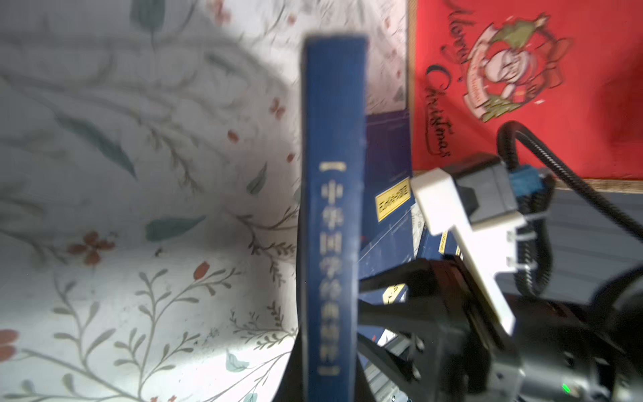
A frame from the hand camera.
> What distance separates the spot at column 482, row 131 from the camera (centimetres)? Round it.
About 29 centimetres
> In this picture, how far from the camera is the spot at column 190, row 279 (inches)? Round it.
About 6 inches
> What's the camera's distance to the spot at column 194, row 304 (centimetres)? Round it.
About 14 centimetres
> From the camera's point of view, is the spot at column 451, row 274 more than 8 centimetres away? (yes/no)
Yes
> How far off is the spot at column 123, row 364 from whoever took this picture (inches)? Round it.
About 5 inches
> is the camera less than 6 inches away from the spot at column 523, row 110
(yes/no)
No
